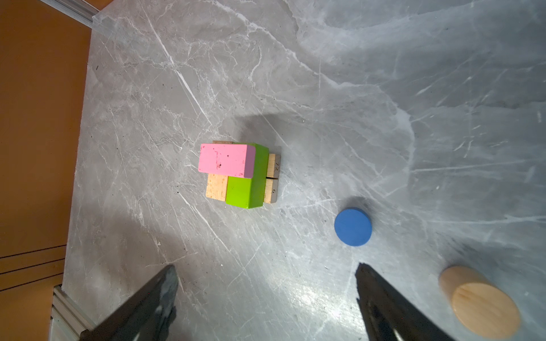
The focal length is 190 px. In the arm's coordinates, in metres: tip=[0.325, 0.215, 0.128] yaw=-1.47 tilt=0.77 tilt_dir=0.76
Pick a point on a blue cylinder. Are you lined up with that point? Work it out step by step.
Blue cylinder: at (353, 226)
Going straight down, the gripper lands at: (322, 230)
Offset right in the picture ≈ 0.030 m
Offset up in the picture ≈ 0.008 m
Picture right, in the arm's axes = (cos(yaw), sin(yaw)) = (cos(-1.47), sin(-1.47)) = (0.101, -0.995)
Picture up, in the arm's axes = (-sin(yaw), cos(yaw)) = (0.995, 0.101)
Move = offset right × picture right + offset up × picture up = 0.030 × (0.101, -0.995) + 0.008 × (0.995, 0.101) = (0.011, -0.029) m
Goal = tip + move = (0.325, 0.215) + (0.011, -0.029) = (0.336, 0.186) m
Length of the move = √(0.011² + (-0.029)²) = 0.031 m
Lined up (within 0.02 m)? 0.031 ≥ 0.02, so no
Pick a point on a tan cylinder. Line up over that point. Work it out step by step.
Tan cylinder: at (481, 304)
Going straight down, the gripper lands at: (322, 230)
Offset right in the picture ≈ 0.101 m
Offset up in the picture ≈ -0.026 m
Picture right, in the arm's axes = (cos(yaw), sin(yaw)) = (cos(-1.47), sin(-1.47)) = (0.101, -0.995)
Picture up, in the arm's axes = (-sin(yaw), cos(yaw)) = (0.995, 0.101)
Move = offset right × picture right + offset up × picture up = 0.101 × (0.101, -0.995) + (-0.026) × (0.995, 0.101) = (-0.016, -0.103) m
Goal = tip + move = (0.325, 0.215) + (-0.016, -0.103) = (0.309, 0.112) m
Length of the move = √((-0.016)² + (-0.103)²) = 0.104 m
Lined up to begin with (within 0.02 m)? 0.104 ≥ 0.02, so no
